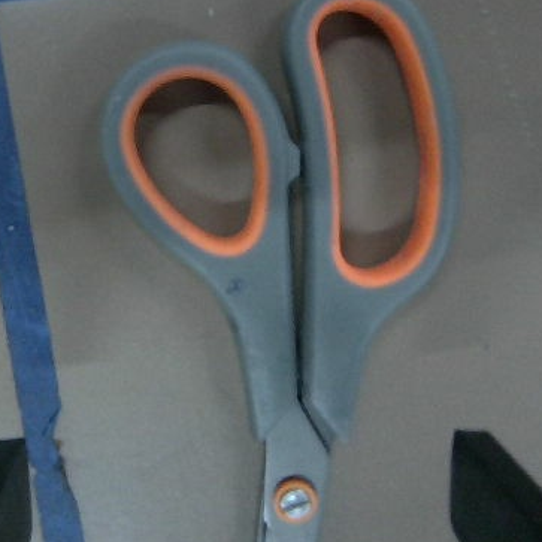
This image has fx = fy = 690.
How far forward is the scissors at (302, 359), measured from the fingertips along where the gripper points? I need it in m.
0.009 metres
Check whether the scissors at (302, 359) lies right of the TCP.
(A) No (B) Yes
(B)
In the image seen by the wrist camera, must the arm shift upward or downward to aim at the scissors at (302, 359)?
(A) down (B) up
(B)
